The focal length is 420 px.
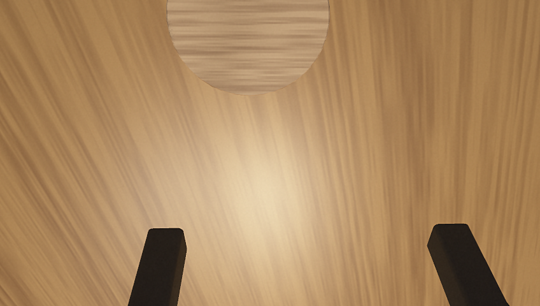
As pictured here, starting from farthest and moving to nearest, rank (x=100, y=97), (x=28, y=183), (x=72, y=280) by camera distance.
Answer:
(x=72, y=280) > (x=28, y=183) > (x=100, y=97)

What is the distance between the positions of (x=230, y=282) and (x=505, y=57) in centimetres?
16.9

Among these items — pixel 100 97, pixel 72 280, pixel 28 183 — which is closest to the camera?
pixel 100 97

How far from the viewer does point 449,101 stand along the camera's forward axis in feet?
0.577

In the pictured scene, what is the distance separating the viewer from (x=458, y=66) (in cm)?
16.8

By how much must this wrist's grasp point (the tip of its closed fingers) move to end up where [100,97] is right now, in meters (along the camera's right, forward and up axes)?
(-0.078, 0.063, 0.044)

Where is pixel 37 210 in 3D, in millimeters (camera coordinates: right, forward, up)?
(-110, 199, -27)

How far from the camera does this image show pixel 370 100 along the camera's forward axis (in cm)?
17.5

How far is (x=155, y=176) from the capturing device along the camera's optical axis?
191 millimetres

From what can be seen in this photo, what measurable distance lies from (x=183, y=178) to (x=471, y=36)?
0.133m

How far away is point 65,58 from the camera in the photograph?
16.1 cm

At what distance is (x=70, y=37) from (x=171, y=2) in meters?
0.079

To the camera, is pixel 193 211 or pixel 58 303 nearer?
pixel 193 211

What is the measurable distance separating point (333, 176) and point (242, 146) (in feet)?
0.146

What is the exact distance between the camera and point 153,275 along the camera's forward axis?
0.093 meters

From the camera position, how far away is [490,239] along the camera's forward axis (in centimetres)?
21.8

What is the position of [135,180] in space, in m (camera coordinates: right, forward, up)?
(-0.061, 0.192, -0.013)

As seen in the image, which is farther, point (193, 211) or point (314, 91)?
point (193, 211)

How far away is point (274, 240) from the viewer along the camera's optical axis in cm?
21.4

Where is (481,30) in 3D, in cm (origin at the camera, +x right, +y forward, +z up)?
(8.1, 16.1, 4.7)

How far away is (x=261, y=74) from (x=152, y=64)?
72 millimetres

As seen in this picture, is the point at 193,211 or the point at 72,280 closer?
the point at 193,211

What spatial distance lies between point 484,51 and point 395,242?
102 millimetres

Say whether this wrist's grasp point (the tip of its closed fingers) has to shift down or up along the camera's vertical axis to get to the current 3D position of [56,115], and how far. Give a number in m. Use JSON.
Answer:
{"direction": "up", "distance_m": 0.037}

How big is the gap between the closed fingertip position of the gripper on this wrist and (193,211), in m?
0.106

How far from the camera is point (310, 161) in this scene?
0.621 ft
